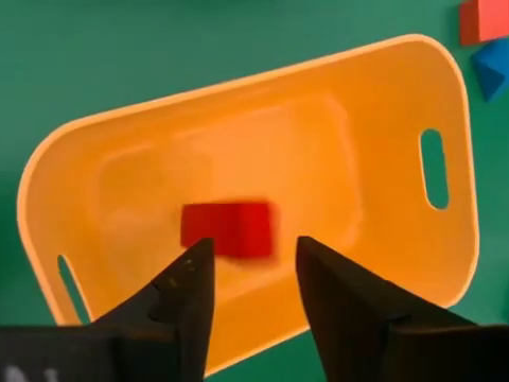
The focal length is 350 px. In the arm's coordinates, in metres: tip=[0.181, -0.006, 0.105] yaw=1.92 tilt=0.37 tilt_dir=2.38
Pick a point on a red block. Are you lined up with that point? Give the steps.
Red block: pixel (486, 15)
Where the gripper would land: (183, 197)
Gap right in the image: about 0.216 m
Gap up in the image: about 0.118 m
Image right, in the arm's axes = (cos(yaw), sin(yaw)) = (cos(1.92), sin(1.92)) = (-0.342, 0.940)
Image up, in the arm's axes = (-sin(yaw), cos(yaw)) = (-0.940, -0.342)
Move = gap right * image right + gap up * image up = 0.216 * (-0.342, 0.940) + 0.118 * (-0.940, -0.342) = (-0.185, 0.163) m
Target = tip + move = (0.181, -0.006) + (-0.185, 0.163) = (-0.004, 0.157) m
Distance to move = sqrt((-0.185)^2 + 0.163^2) = 0.247 m
Lined up (within 0.02 m)? 0.247 >= 0.02, so no
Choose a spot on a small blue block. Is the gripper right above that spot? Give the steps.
Small blue block: pixel (502, 58)
Where the gripper would land: (183, 197)
Gap right in the image: about 0.241 m
Gap up in the image: about 0.091 m
Image right, in the arm's axes = (cos(yaw), sin(yaw)) = (cos(1.92), sin(1.92)) = (-0.342, 0.940)
Image up, in the arm's axes = (-sin(yaw), cos(yaw)) = (-0.940, -0.342)
Move = gap right * image right + gap up * image up = 0.241 * (-0.342, 0.940) + 0.091 * (-0.940, -0.342) = (-0.168, 0.195) m
Target = tip + move = (0.181, -0.006) + (-0.168, 0.195) = (0.013, 0.189) m
Distance to move = sqrt((-0.168)^2 + 0.195^2) = 0.257 m
Lined up (within 0.02 m)? 0.257 >= 0.02, so no
